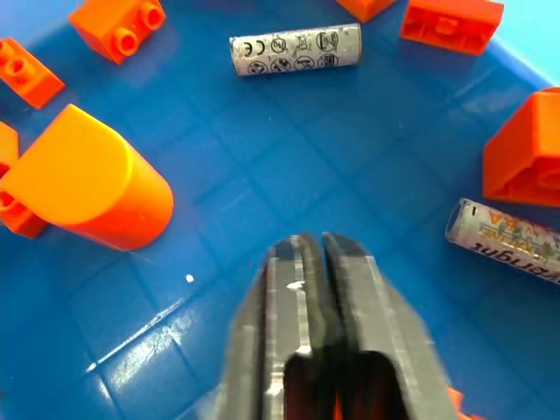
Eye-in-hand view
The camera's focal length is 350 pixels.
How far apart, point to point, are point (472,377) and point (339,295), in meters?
About 0.058m, straight-line.
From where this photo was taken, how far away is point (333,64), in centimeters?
Roughly 12.9cm from the viewpoint.
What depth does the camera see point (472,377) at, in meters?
Point (472,377) sits about 0.095m away.
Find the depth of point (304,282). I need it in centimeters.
About 7.1cm from the camera.
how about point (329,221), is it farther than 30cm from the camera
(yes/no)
no
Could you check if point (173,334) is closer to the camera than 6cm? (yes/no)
no
